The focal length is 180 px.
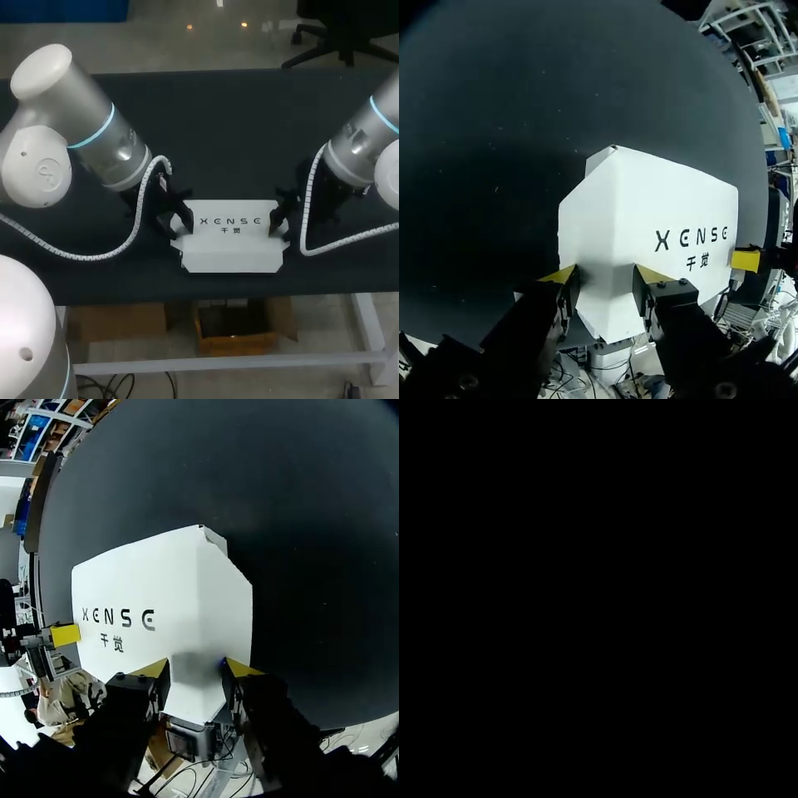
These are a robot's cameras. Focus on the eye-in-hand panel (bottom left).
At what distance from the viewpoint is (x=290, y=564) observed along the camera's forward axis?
0.11 metres

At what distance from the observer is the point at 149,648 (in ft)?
0.41

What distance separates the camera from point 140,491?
6.72 inches

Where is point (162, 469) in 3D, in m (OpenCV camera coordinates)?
(-0.041, -0.145, 0.154)

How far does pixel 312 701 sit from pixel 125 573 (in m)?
0.19

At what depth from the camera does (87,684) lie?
1.74 meters

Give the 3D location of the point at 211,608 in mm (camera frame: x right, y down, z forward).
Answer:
(7, 6, 106)

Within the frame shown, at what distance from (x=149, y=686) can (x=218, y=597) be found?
0.06 meters

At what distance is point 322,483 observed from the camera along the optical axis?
87 mm

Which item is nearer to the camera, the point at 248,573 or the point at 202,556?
the point at 202,556

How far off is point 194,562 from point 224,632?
0.05m

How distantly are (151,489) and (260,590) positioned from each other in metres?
0.16

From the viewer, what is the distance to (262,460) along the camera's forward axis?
10.6 centimetres

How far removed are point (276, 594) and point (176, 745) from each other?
1113 millimetres

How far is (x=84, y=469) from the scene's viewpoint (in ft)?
0.85

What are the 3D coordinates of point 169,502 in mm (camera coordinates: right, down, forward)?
(-29, -94, 152)

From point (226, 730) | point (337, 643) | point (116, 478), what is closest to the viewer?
point (337, 643)

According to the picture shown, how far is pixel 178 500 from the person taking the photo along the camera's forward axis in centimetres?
14.7

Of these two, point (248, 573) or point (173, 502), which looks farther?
point (173, 502)

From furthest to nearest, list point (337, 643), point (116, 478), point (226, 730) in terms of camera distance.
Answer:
point (226, 730), point (116, 478), point (337, 643)

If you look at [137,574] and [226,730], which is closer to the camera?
[137,574]

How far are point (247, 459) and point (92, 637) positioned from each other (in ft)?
0.79

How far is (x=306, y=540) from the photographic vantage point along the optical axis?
0.333 ft
